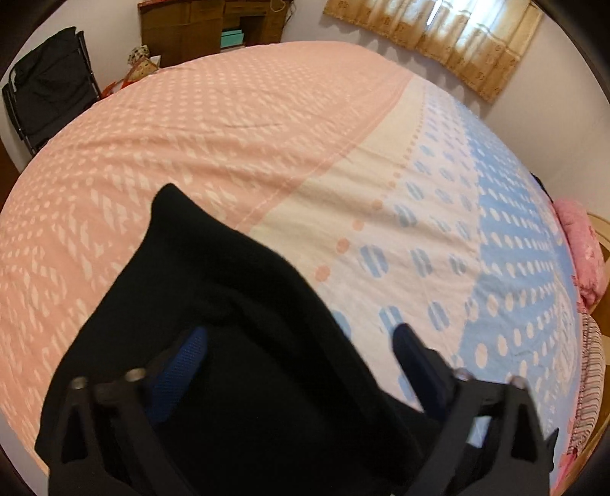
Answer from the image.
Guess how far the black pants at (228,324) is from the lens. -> About 5.1 in.
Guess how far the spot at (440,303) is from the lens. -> About 7.3 in.
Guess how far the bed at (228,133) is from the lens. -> About 7.9 in.
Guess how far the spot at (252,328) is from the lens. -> About 5.1 in.
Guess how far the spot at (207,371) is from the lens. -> About 4.6 in.
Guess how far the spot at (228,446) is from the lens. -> About 3.9 in.
